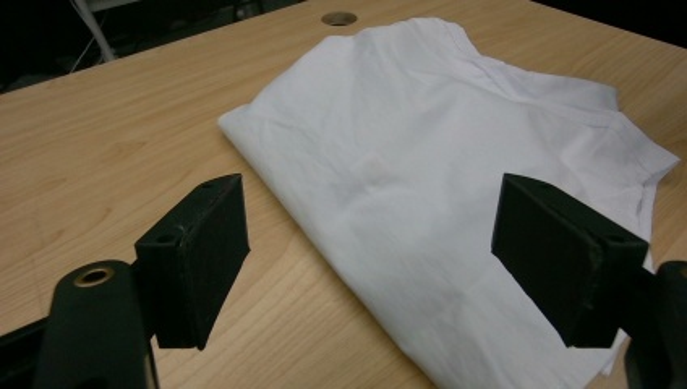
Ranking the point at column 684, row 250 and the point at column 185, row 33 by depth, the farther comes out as the point at column 185, row 33.
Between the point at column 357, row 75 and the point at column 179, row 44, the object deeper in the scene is the point at column 179, row 44.
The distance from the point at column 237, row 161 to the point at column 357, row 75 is 12.3 cm.
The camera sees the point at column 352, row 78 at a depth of 29.0 cm.
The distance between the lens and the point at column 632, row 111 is 32.9 cm.
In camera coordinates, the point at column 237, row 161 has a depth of 29.7 cm.
